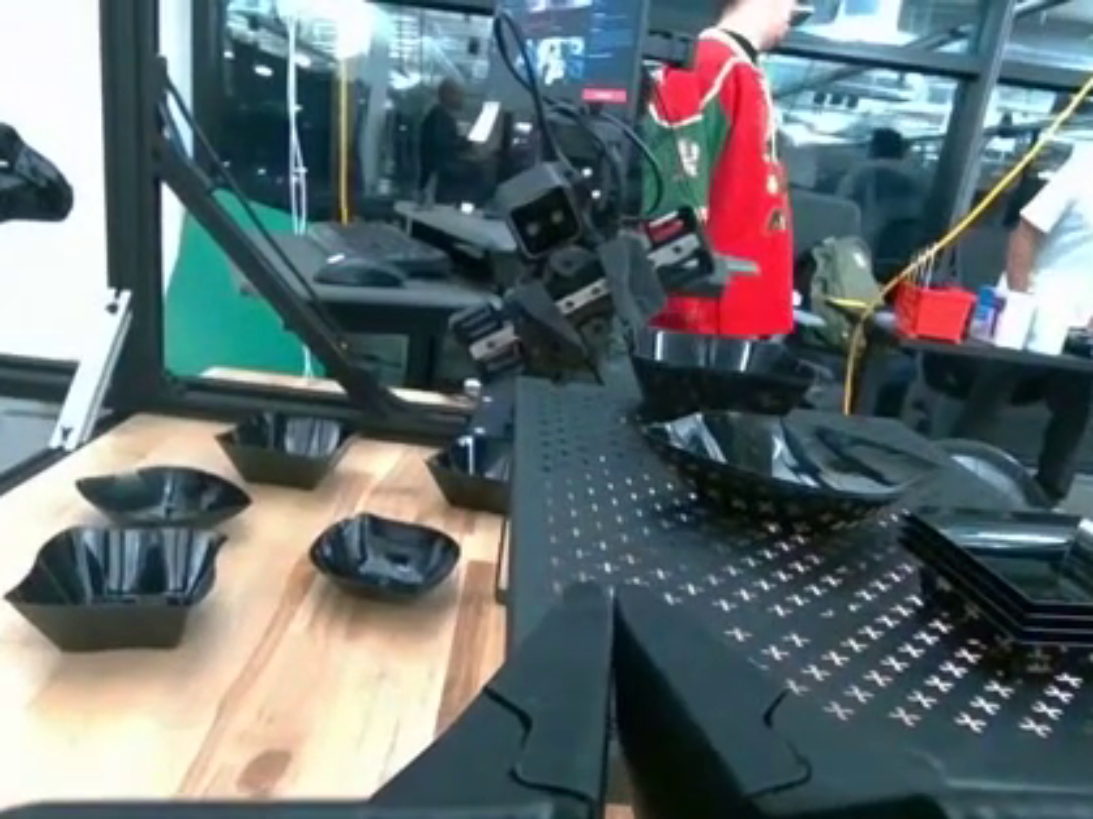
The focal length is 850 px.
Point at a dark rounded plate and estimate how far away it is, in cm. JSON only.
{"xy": [392, 559], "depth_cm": 50.4}
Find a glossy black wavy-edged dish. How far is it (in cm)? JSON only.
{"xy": [113, 585], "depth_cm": 45.0}
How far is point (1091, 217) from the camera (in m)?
2.335
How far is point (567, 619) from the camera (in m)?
0.092
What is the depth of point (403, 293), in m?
1.190
